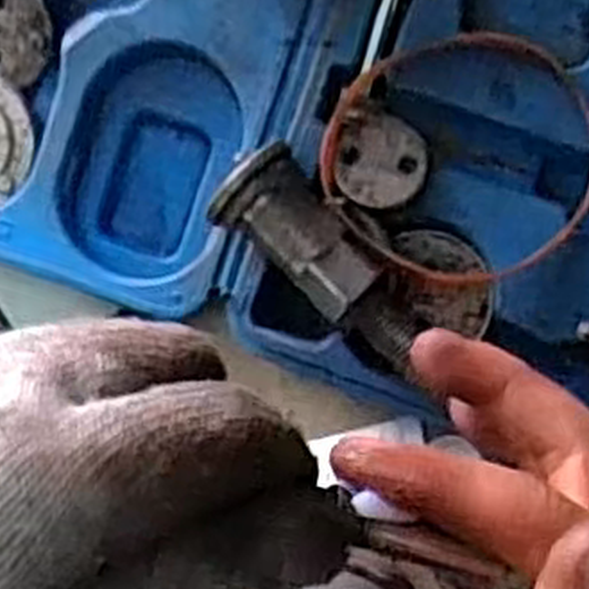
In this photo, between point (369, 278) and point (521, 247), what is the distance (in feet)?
0.170

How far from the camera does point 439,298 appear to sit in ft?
1.297

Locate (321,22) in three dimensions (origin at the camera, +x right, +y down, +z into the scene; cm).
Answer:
(0.9, -8.9, 39.2)

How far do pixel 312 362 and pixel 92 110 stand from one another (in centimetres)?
11.8

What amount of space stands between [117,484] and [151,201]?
0.227m

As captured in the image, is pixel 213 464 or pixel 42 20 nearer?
pixel 213 464

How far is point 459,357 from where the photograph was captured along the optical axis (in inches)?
10.99

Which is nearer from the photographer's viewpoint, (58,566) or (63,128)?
(58,566)

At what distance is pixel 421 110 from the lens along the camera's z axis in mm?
392

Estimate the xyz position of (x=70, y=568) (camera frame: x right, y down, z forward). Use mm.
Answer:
(-40, 49, 206)

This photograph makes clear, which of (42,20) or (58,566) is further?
(42,20)

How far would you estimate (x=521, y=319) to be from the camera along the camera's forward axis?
0.371 meters

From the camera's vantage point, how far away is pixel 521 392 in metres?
0.277

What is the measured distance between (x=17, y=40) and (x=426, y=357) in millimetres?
217

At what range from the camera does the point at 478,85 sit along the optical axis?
385 mm

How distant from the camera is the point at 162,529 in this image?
216 millimetres

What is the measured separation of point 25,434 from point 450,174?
8.54 inches

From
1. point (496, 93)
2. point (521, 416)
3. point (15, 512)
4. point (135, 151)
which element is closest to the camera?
point (15, 512)

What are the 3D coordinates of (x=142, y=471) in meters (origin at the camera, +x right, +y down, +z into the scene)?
(-0.027, 0.032, 0.208)

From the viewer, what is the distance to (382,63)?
38.8cm

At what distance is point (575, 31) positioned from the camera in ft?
1.249

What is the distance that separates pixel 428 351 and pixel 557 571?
8.5 centimetres

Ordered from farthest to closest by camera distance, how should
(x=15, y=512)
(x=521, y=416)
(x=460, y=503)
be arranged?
(x=521, y=416) → (x=460, y=503) → (x=15, y=512)
